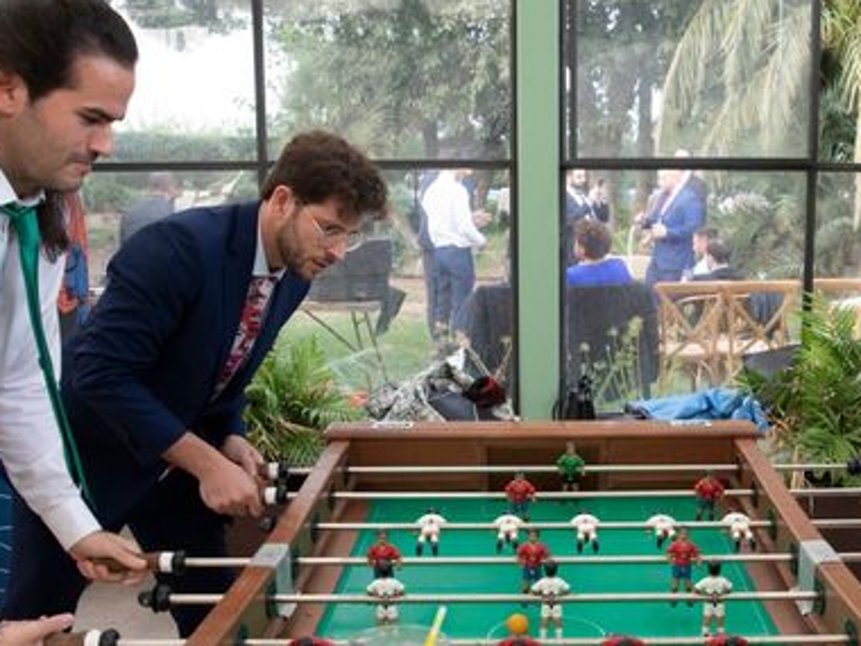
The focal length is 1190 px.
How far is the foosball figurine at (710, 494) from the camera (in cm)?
247.9
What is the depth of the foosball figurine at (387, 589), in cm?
193.6
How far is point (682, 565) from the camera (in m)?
2.053
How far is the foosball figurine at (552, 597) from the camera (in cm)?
192.6
